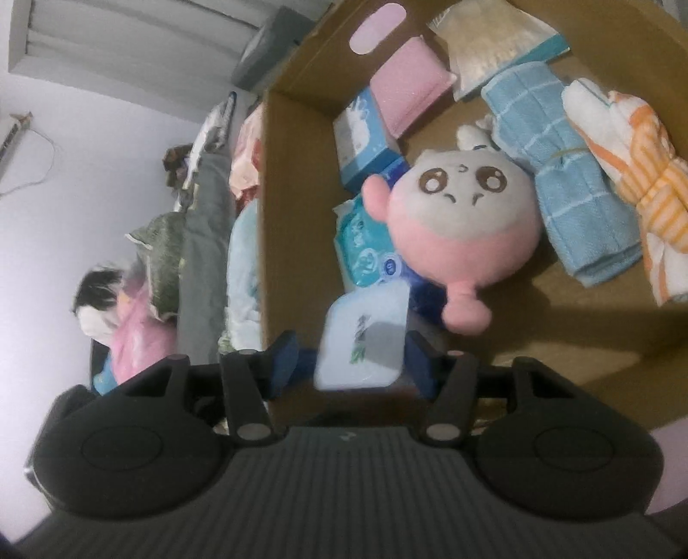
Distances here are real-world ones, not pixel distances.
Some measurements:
The estimated distance from the point at [409, 119] to the point at [607, 396] is twenty-six centimetres.
The nearer to the camera, of the point at [409, 119] and the point at [117, 273], is the point at [409, 119].
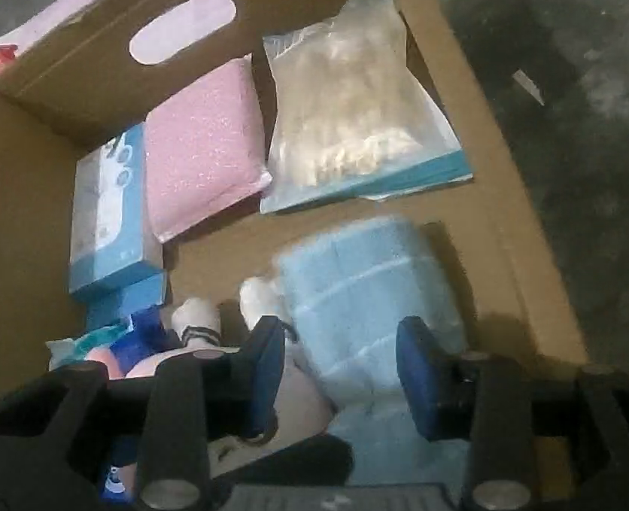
The estimated distance from the point at [153, 344] to the point at [16, 165] is seventeen centimetres.
The nearer to the camera, of the point at [214, 32] and the point at [82, 151], is the point at [214, 32].
